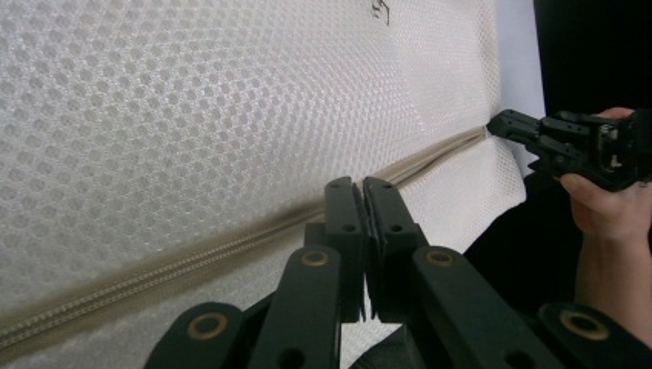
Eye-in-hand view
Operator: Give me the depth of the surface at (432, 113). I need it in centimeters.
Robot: 23.8 cm
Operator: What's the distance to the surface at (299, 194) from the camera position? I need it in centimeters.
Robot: 14.9 cm
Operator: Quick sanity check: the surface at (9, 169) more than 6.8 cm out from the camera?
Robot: Yes
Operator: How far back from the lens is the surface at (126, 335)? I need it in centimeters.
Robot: 10.3 cm
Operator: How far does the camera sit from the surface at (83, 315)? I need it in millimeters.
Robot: 96 mm
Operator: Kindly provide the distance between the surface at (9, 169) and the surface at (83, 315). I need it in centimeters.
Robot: 4.5 cm
